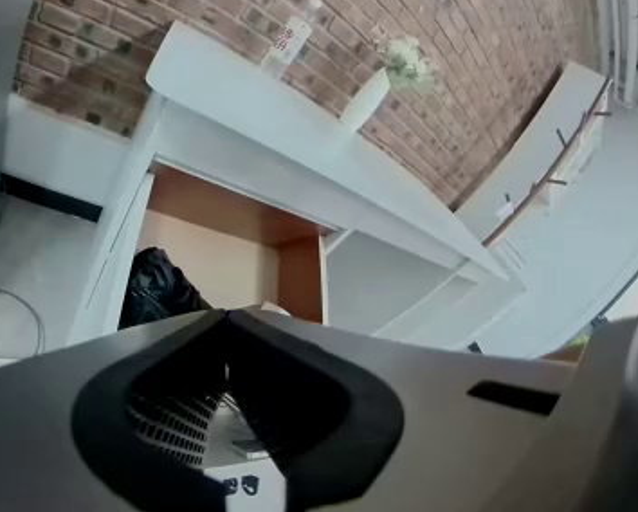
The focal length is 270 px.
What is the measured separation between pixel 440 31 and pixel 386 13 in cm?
26.4

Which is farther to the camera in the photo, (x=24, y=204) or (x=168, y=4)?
(x=24, y=204)

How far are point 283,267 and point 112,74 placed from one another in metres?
0.644

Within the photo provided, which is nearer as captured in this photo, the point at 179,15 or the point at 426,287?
the point at 179,15

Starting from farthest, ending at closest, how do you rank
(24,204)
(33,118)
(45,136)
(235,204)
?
(24,204), (45,136), (33,118), (235,204)

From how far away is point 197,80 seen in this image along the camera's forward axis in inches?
6.72

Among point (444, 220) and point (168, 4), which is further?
point (444, 220)

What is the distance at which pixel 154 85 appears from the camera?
12.6 cm

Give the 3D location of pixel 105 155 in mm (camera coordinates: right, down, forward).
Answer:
(-590, -259, 564)

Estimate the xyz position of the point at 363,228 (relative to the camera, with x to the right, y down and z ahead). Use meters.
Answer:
(0.067, -0.041, 0.431)

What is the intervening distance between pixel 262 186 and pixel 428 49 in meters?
0.940

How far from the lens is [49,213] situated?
573 millimetres

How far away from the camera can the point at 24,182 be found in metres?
0.478

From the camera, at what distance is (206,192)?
0.287 meters

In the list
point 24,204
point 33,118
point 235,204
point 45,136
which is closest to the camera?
point 235,204

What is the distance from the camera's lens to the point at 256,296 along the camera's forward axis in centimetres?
44.1

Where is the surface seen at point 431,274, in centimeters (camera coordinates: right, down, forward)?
(29.9, 5.7, 76.8)

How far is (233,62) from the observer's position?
395 millimetres

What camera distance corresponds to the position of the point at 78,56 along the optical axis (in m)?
0.357

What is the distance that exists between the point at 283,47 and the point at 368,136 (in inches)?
22.01

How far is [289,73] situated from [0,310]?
1.024m

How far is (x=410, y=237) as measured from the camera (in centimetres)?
48.8

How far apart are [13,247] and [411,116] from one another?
1446 mm
